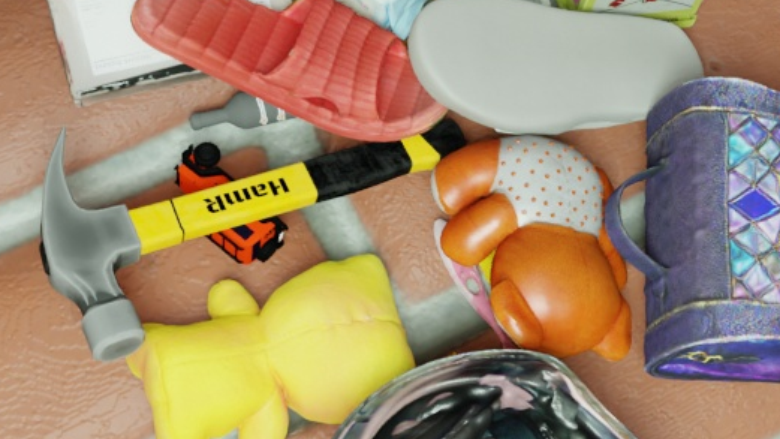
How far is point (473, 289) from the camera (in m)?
1.039
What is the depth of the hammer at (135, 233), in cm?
99.3
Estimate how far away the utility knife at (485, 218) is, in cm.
107.0
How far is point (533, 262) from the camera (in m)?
0.976
